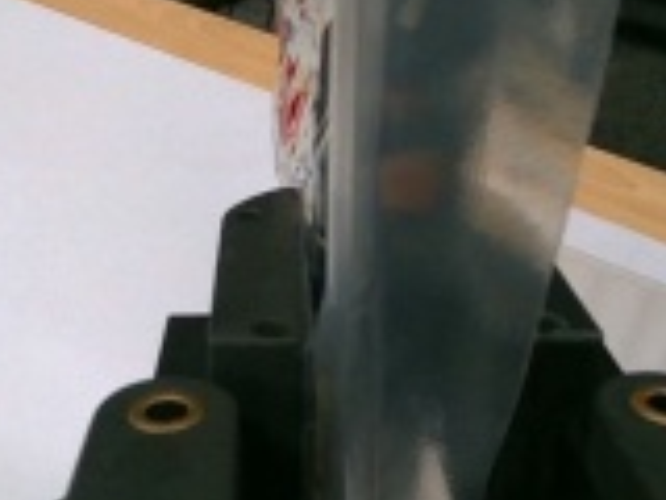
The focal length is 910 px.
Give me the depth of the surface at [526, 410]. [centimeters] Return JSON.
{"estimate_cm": 8.0}
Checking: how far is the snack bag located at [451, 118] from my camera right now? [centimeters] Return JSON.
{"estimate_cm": 6.0}
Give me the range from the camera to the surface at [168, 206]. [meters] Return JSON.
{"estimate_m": 0.415}
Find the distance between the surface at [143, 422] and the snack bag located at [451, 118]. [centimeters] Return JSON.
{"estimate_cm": 3.4}
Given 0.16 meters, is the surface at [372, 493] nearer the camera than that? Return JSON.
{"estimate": true}
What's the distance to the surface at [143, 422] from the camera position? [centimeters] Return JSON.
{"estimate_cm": 7.1}
